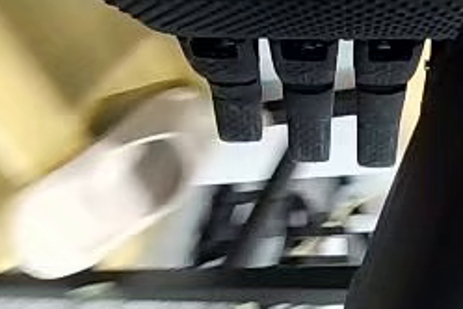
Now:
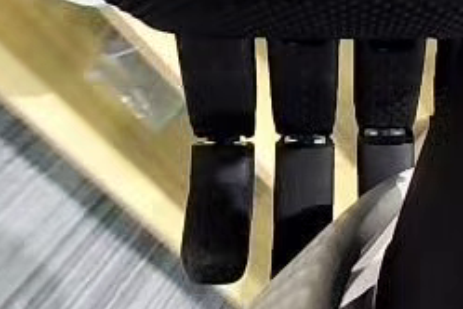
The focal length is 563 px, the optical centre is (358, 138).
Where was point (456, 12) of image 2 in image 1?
on the gripper
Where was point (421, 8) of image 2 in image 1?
on the gripper
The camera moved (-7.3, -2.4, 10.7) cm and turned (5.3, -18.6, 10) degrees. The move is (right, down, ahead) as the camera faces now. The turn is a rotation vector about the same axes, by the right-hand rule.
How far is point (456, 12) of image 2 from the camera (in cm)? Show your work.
Same point in image 1: it moves with the camera, so can't triangulate
Depth by eye ≈ 8.1 cm
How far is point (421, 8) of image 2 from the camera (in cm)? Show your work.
Same point in image 1: it moves with the camera, so can't triangulate
Depth by eye ≈ 8.0 cm
